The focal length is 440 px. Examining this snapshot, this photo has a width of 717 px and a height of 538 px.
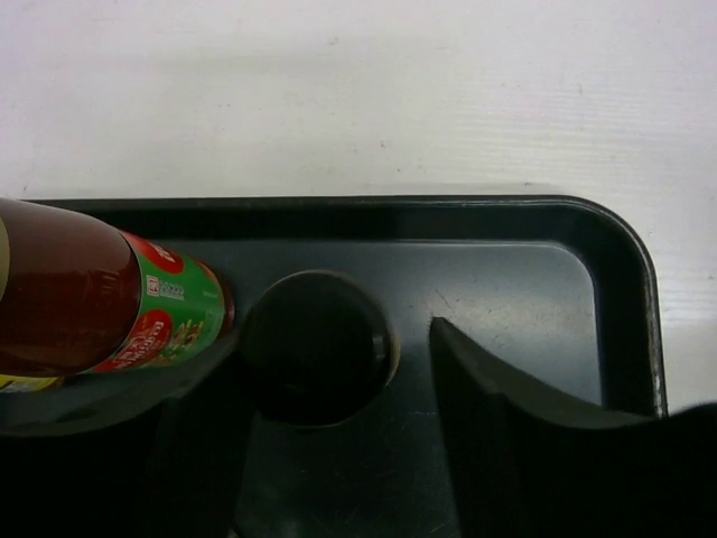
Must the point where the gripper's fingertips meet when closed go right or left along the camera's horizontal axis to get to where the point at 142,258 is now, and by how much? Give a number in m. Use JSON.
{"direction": "left", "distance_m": 0.069}

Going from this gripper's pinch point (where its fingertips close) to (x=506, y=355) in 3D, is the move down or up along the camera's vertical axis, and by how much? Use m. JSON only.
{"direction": "down", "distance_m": 0.020}

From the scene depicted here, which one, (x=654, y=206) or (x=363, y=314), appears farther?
(x=654, y=206)

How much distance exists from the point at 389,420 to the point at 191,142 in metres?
0.181

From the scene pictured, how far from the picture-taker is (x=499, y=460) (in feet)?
0.258

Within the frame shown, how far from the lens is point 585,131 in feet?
0.723

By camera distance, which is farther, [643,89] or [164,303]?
[643,89]

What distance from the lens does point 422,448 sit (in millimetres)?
203

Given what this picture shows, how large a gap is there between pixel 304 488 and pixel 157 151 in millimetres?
194

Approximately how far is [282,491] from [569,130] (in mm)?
226

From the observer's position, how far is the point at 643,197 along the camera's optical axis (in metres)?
0.212

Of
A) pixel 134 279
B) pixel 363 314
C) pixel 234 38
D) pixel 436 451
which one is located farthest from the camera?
pixel 234 38

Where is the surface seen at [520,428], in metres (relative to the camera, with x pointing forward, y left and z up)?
(0.068, -0.025, -0.024)

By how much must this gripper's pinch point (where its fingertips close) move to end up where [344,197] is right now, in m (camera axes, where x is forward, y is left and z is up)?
(0.054, 0.002, 0.054)

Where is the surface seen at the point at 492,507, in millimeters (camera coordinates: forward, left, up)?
(83, -25, -45)

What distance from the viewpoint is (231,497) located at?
4.47 inches

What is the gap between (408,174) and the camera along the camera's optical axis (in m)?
0.226

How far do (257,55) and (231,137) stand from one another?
0.051 metres

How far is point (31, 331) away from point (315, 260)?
0.427ft

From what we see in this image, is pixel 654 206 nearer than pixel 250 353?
No

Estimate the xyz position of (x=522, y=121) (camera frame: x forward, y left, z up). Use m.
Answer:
(0.225, -0.083, 0.078)

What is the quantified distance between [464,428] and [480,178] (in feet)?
0.490

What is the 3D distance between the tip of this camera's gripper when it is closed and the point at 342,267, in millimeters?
75

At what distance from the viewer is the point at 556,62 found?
0.749ft

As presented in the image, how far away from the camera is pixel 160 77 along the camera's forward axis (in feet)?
0.829

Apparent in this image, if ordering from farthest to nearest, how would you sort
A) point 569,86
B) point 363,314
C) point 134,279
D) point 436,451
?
point 569,86, point 436,451, point 134,279, point 363,314

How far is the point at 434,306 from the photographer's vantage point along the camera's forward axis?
213 millimetres
